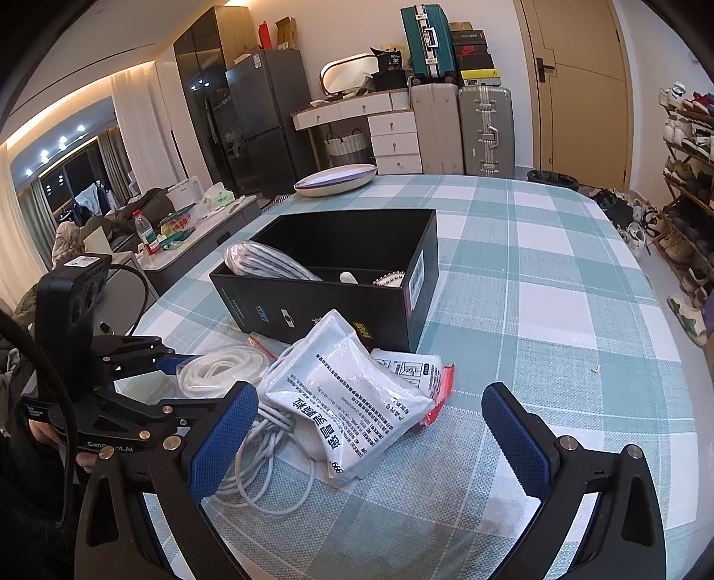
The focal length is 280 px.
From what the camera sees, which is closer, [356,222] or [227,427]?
[227,427]

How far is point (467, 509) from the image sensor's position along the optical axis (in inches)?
4.53

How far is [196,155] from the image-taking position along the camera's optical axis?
2.33 metres

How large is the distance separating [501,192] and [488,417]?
1.552ft

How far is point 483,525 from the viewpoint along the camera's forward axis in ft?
0.34

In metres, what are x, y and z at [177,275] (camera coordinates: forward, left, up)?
(0.802, 0.692, 0.121)

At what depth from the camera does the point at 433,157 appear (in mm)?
1641

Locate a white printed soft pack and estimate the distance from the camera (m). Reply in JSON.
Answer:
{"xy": [353, 397], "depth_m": 0.138}

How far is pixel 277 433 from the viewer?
0.16m

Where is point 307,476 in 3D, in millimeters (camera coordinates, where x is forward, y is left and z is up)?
(146, 40, -105)

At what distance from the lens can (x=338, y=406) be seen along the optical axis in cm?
13.9

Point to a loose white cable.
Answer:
(263, 464)

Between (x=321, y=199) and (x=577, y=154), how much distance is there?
2213 mm

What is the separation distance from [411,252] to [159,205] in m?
2.02

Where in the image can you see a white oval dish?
(335, 179)

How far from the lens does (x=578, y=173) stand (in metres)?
1.55

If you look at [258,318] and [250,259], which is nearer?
[250,259]

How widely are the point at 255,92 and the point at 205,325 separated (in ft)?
7.82

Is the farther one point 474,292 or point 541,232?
point 541,232

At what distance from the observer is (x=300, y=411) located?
0.14 m

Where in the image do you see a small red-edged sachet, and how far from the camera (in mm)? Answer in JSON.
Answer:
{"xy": [415, 370], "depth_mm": 160}
